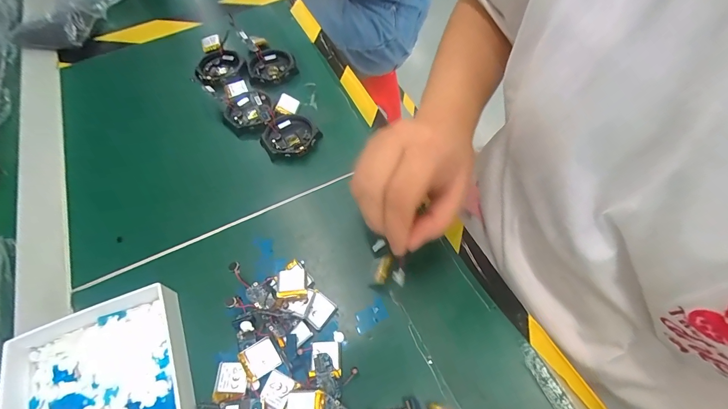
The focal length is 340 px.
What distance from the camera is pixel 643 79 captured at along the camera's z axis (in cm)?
16.8

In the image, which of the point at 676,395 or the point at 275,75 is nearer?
the point at 676,395

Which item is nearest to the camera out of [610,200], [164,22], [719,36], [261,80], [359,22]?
[719,36]

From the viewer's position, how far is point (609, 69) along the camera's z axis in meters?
0.17

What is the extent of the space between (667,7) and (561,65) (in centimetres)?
5.0

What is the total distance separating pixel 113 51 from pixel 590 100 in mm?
510

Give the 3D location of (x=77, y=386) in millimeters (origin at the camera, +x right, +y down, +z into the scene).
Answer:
(-188, 120, 225)

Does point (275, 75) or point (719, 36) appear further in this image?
point (275, 75)

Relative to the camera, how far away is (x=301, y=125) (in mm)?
342

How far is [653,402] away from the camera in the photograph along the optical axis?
249 millimetres

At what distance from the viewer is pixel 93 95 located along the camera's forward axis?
0.38 m

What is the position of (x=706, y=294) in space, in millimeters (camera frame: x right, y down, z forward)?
(164, 43, 164)

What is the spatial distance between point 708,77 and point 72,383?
395mm

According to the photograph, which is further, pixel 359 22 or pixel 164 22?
pixel 359 22

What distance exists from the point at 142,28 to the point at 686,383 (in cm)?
63.9

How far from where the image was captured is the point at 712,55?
0.15 m

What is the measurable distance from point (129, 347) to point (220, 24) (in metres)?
0.39

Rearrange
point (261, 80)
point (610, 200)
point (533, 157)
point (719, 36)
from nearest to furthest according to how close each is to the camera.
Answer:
point (719, 36)
point (610, 200)
point (533, 157)
point (261, 80)

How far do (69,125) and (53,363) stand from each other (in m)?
0.27

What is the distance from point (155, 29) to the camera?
0.43m

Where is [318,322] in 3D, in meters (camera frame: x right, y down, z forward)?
(-0.033, 0.085, 0.245)

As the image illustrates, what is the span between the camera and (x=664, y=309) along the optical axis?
7.62 inches

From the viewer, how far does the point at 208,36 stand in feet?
1.36
